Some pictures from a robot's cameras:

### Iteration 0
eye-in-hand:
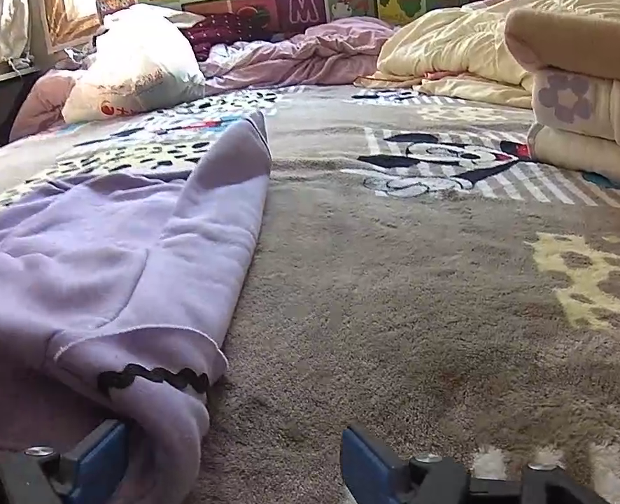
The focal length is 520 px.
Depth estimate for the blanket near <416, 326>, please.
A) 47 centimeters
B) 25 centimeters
B) 25 centimeters
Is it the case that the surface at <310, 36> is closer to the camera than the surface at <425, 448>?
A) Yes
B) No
B) No
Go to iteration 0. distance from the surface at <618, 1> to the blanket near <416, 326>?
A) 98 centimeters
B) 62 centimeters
A) 98 centimeters

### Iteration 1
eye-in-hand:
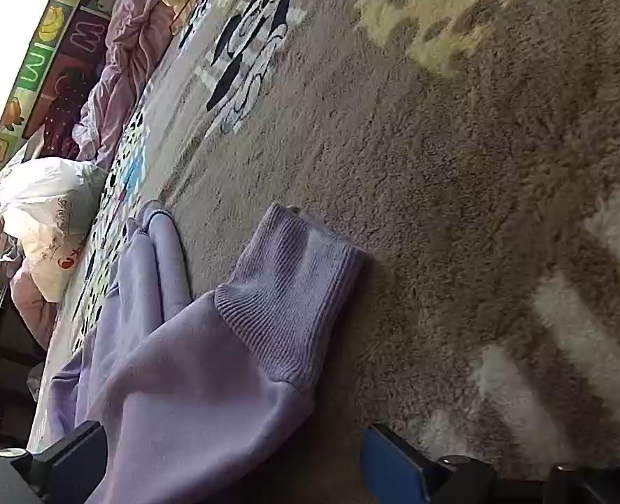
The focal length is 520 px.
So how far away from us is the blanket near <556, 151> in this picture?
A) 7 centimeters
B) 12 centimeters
B) 12 centimeters
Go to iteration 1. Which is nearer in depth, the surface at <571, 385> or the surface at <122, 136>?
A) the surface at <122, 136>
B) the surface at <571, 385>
B) the surface at <571, 385>
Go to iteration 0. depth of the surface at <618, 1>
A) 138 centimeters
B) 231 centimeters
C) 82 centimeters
C) 82 centimeters
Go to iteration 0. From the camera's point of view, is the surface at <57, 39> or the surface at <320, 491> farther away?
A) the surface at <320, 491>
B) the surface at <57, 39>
B) the surface at <57, 39>
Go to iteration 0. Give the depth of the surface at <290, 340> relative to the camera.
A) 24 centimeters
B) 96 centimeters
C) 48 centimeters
A) 24 centimeters
